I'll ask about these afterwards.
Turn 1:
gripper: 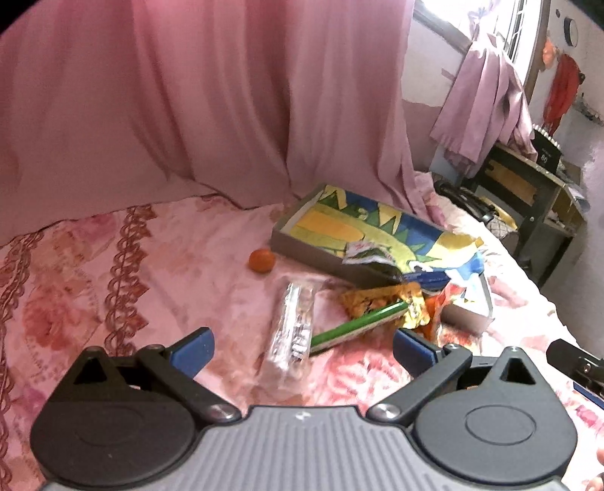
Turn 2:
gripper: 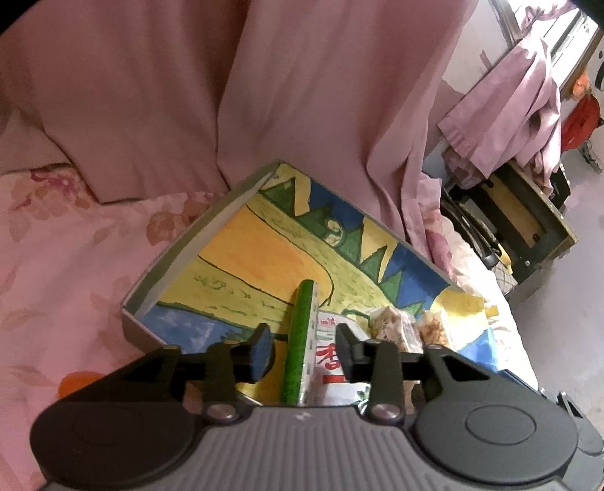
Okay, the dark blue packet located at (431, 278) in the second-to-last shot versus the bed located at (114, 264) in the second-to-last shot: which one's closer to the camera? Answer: Checking the dark blue packet located at (431, 278) in the second-to-last shot against the bed located at (114, 264) in the second-to-last shot, the one with less depth is the bed.
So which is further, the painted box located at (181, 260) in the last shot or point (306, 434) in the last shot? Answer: As for the painted box located at (181, 260) in the last shot and point (306, 434) in the last shot, the farther away is the painted box located at (181, 260) in the last shot.
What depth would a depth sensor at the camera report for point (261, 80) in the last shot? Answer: The z-distance from the camera to point (261, 80) in the last shot is 27.0 cm.
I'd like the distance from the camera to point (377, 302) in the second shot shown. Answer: Point (377, 302) in the second shot shown lies at roughly 29.3 cm from the camera.
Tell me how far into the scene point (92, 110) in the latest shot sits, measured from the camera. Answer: From where the picture was taken, point (92, 110) in the latest shot is about 18.4 cm away.
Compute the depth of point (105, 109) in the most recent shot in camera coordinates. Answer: The distance from the camera to point (105, 109) in the most recent shot is 19.5 cm.
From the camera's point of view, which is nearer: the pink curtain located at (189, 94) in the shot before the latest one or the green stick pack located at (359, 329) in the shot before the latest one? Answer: Of the pink curtain located at (189, 94) in the shot before the latest one and the green stick pack located at (359, 329) in the shot before the latest one, the one in front from the camera's view is the green stick pack.
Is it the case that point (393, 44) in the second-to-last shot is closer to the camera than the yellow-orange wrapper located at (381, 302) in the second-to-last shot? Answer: no
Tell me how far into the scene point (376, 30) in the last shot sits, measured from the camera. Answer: The camera sees point (376, 30) in the last shot at a depth of 26.3 cm.
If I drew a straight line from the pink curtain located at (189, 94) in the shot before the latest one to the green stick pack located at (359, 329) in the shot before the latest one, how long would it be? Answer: The distance separating the pink curtain located at (189, 94) in the shot before the latest one and the green stick pack located at (359, 329) in the shot before the latest one is roughly 45.0 cm.
